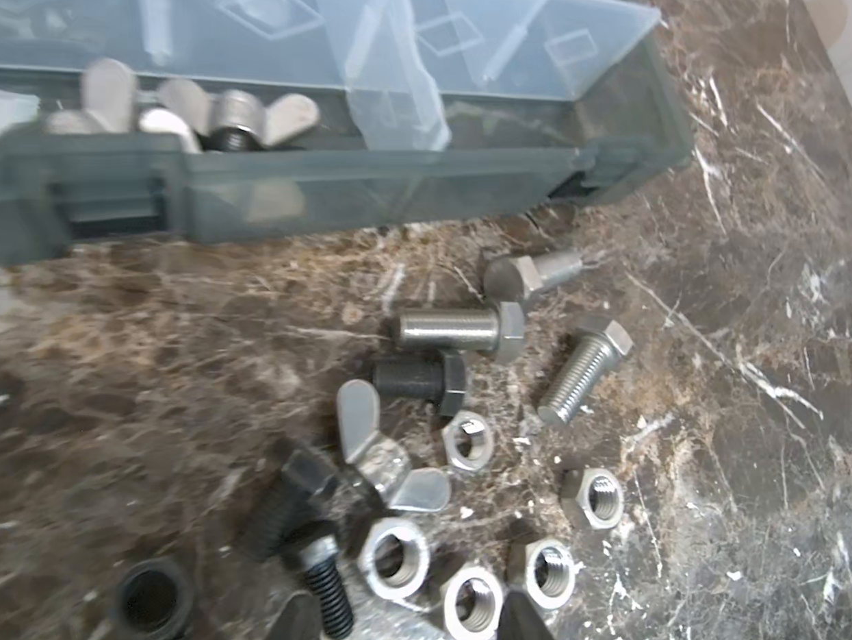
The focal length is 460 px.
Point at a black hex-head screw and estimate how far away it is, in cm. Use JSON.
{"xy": [405, 376], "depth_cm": 16.8}
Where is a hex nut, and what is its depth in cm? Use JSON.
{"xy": [592, 488], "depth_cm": 20.0}
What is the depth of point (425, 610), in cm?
16.5
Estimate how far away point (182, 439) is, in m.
0.147
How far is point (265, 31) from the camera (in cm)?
16.1
